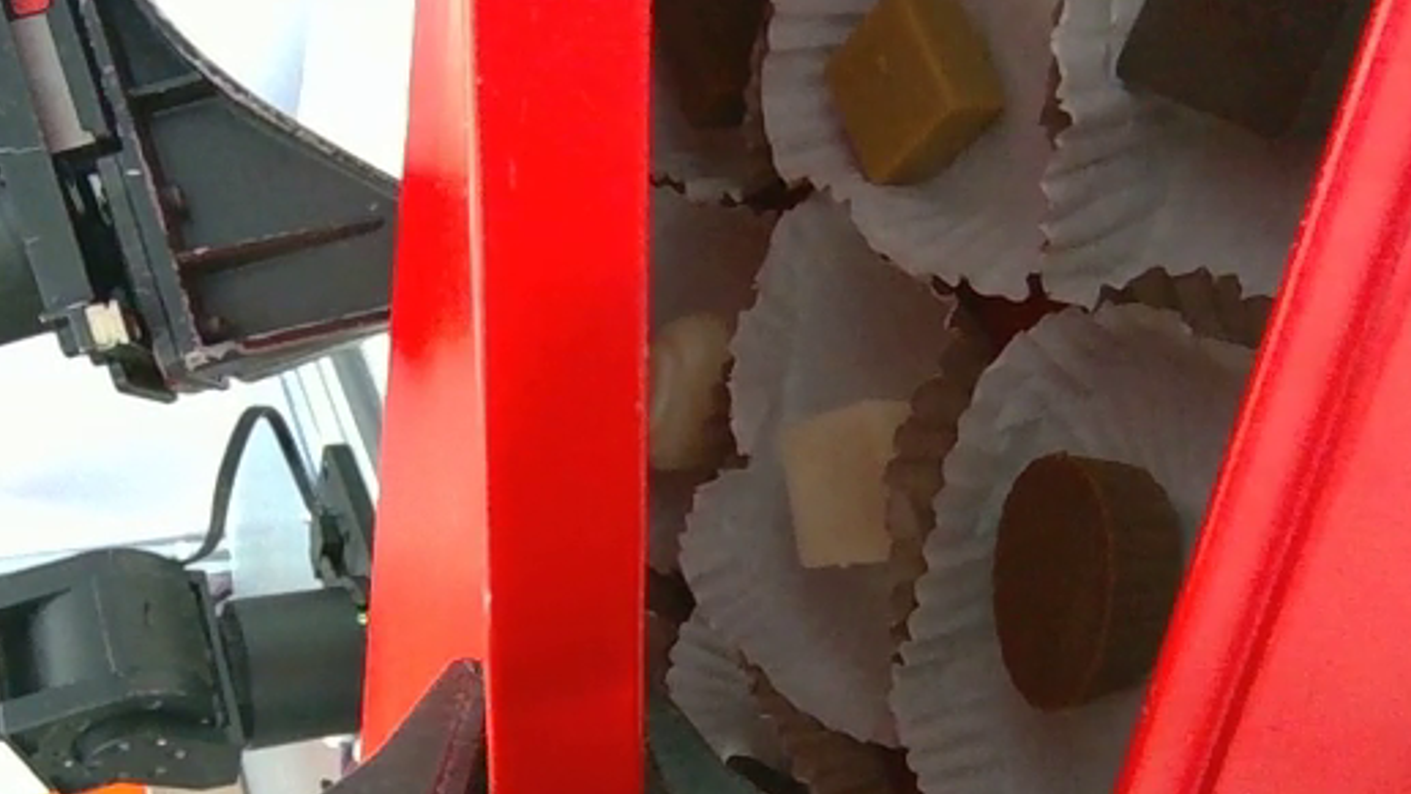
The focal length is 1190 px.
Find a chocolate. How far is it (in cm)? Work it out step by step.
Position in the image: (1084, 577)
Edges: (1067, 708), (1102, 460)
Apparent size = √((1102 - 1067)² + (708 - 460)²) = 250 px
True size ≈ 4.0 cm
Distance = focal length × true size / apparent size = 1190 × 4.0 / 250 = 19.0 cm
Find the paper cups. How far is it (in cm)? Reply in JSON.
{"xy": [820, 195], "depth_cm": 23.2}
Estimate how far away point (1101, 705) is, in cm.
18.6
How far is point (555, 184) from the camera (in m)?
0.075
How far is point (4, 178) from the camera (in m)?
0.247
